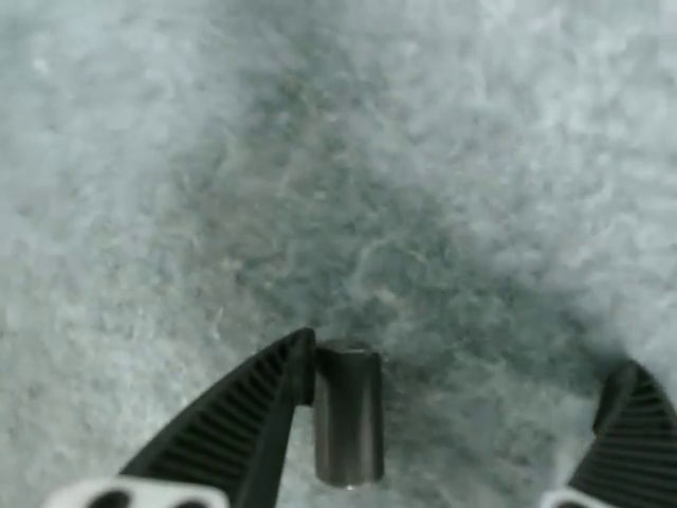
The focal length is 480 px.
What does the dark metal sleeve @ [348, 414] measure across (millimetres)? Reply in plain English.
In reality, the dark metal sleeve @ [348, 414] is 17 mm wide.

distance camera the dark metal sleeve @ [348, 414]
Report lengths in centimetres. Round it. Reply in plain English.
The depth of the dark metal sleeve @ [348, 414] is 12 cm.

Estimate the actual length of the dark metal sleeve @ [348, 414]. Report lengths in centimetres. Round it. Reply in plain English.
From one end to the other, the dark metal sleeve @ [348, 414] is roughly 3 cm.

